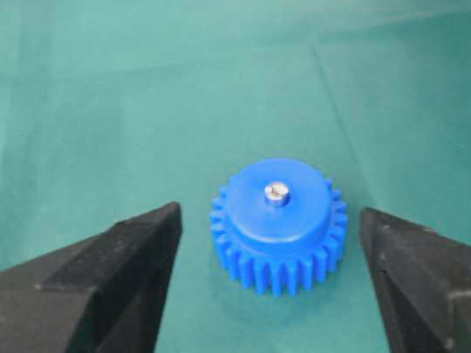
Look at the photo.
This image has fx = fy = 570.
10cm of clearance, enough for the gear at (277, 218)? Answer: Yep.
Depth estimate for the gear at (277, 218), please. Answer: ~30.8cm.
